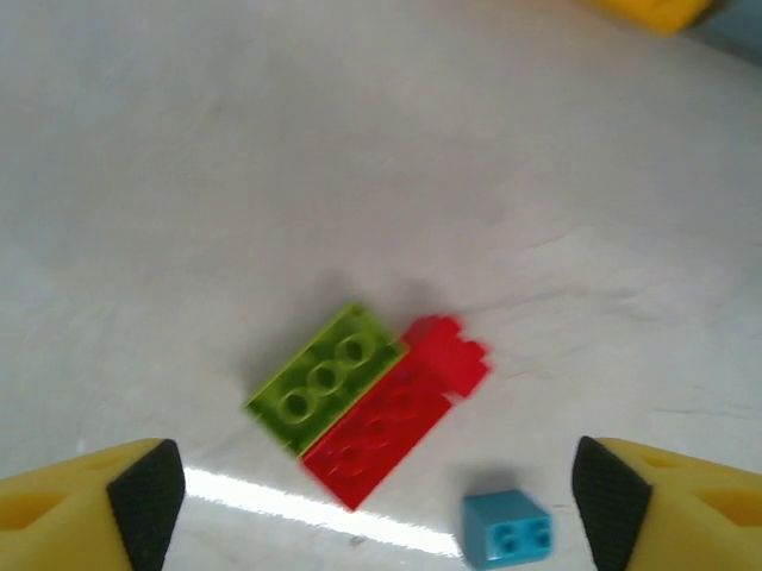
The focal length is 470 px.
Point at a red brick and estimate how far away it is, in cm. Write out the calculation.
Location: (393, 414)
Endpoints: (326, 485), (429, 380)
Apparent size = sqrt((429 - 326)^2 + (485 - 380)^2) = 147 px
Physical size: about 6.1 cm
Depth = focal length * physical size / apparent size = 470 * 6.1 / 147 = 19.5 cm
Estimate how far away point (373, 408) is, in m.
0.20
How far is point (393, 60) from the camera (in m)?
0.22
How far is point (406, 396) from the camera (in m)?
0.20
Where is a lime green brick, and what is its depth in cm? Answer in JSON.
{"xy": [326, 377], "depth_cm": 19.3}
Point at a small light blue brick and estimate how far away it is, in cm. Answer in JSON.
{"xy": [507, 527], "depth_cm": 20.4}
